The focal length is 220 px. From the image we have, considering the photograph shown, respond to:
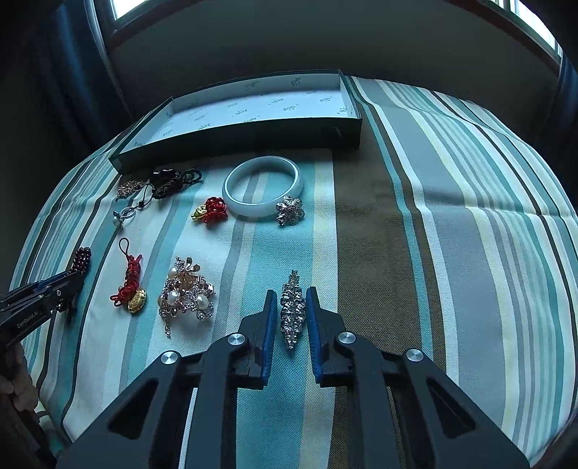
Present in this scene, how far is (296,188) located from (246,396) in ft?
0.480

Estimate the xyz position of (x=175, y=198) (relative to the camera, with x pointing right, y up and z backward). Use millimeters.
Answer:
(-112, 42, -190)

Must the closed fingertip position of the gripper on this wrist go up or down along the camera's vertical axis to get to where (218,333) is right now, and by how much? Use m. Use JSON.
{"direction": "down", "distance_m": 0.019}

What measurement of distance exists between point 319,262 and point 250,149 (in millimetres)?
146

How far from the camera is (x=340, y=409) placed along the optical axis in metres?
0.090

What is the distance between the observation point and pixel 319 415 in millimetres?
90

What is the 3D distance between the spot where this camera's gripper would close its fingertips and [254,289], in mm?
26

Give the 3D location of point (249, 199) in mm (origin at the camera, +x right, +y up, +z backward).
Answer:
(-34, 35, -178)

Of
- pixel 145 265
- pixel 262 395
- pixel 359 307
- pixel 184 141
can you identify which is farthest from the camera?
pixel 184 141

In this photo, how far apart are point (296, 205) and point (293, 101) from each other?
8.91 inches

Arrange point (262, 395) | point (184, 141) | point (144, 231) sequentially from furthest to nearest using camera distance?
point (184, 141), point (144, 231), point (262, 395)

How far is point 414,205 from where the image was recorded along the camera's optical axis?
0.509 ft

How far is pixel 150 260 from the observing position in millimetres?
157

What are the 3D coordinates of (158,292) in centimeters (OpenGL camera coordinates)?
(-9.9, -3.7, -14.1)

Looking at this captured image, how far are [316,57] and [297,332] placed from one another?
2.552ft

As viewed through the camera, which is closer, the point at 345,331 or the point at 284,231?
the point at 345,331

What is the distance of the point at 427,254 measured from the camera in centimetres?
13.2

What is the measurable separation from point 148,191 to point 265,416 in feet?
0.786

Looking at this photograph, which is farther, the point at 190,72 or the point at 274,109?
the point at 190,72

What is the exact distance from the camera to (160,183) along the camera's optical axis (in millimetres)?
207

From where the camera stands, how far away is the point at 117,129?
0.607 meters

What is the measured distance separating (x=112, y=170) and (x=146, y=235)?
0.219 meters

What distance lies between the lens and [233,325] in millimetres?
123

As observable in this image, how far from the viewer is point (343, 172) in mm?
184

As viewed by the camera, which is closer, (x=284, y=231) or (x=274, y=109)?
(x=284, y=231)

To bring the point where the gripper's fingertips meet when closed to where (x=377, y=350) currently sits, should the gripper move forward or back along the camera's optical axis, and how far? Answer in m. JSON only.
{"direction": "back", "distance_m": 0.060}

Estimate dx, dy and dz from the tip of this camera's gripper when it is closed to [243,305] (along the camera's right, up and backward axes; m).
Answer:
(-0.030, -0.003, 0.000)
